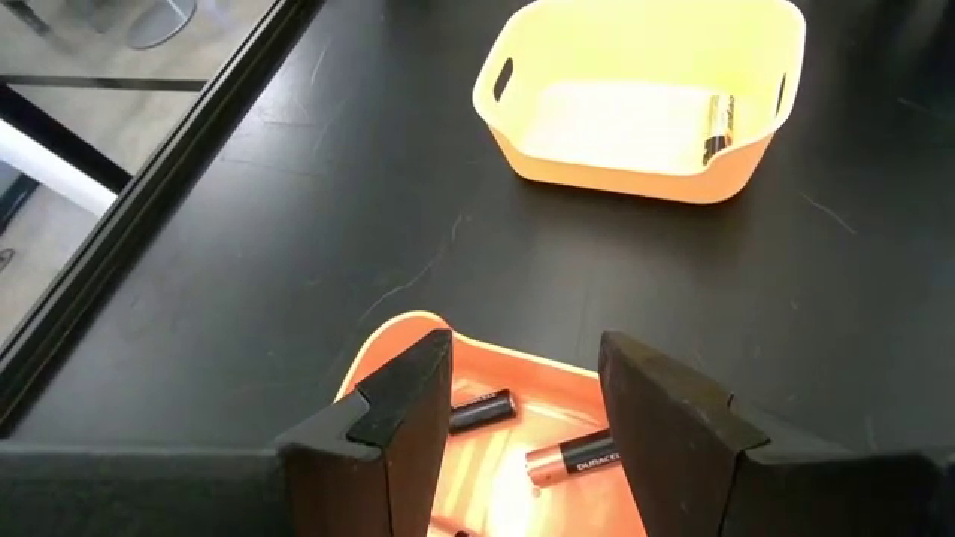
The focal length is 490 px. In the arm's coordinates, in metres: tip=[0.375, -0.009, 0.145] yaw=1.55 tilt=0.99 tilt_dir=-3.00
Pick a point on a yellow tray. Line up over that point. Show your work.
Yellow tray: pixel (642, 97)
Spot straight below the gripper: (574, 472)
Offset right in the picture ≈ 0.066 m
Offset up in the picture ≈ 0.207 m
Picture right, in the arm's axes = (cos(yaw), sin(yaw)) = (cos(1.55), sin(1.55)) = (0.021, 1.000)
Picture up, in the arm's axes = (-sin(yaw), cos(yaw)) = (-1.000, 0.021)
Move = offset right × picture right + offset up × picture up = 0.066 × (0.021, 1.000) + 0.207 × (-1.000, 0.021) = (-0.206, 0.070) m
Goal = tip + move = (0.375, -0.009) + (-0.206, 0.070) = (0.169, 0.061) m
Distance to move = √((-0.206)² + 0.070²) = 0.218 m
Lined up to begin with (within 0.02 m)? 0.218 ≥ 0.02, so no
